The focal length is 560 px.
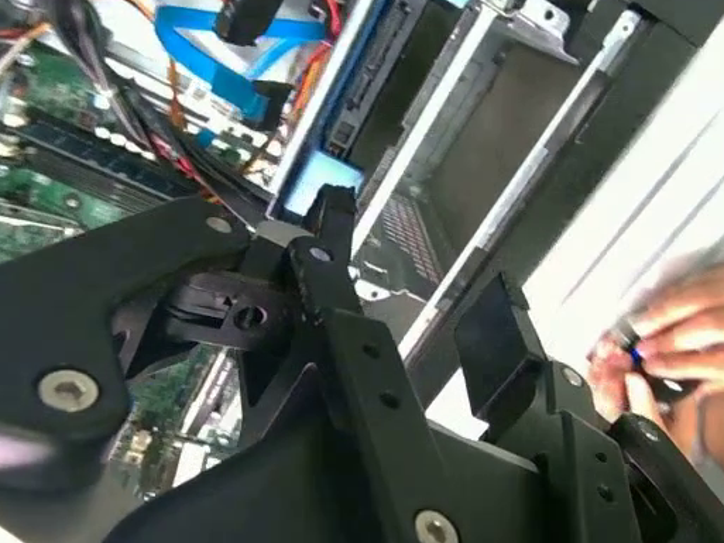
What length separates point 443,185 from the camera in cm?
34.9

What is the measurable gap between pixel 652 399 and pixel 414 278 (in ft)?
0.87

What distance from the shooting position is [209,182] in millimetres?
287

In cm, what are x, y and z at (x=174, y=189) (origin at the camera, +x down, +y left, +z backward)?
(-4.9, 11.3, -34.2)

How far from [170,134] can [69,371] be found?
0.794 ft

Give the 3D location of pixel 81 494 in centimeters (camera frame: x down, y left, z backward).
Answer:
(2.5, 3.2, -6.3)

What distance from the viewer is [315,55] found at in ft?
0.89

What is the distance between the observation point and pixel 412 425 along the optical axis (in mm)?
75

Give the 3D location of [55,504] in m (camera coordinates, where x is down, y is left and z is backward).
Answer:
(0.025, 0.033, -0.061)

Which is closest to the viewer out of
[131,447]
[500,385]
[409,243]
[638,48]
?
[500,385]

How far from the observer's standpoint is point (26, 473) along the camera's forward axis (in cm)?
5.9

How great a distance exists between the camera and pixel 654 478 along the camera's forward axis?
101 mm

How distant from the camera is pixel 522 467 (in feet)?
0.28

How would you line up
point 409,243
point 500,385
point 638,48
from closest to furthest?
point 500,385
point 638,48
point 409,243

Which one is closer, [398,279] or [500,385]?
[500,385]

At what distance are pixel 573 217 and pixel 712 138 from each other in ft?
0.81

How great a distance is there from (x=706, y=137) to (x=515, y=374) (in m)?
0.35

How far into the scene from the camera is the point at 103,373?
66 millimetres

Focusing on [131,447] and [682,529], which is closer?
[682,529]

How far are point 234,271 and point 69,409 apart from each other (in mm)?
46

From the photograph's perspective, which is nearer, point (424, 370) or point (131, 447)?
point (424, 370)

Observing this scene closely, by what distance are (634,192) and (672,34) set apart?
23.6 cm

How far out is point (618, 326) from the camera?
0.45 m
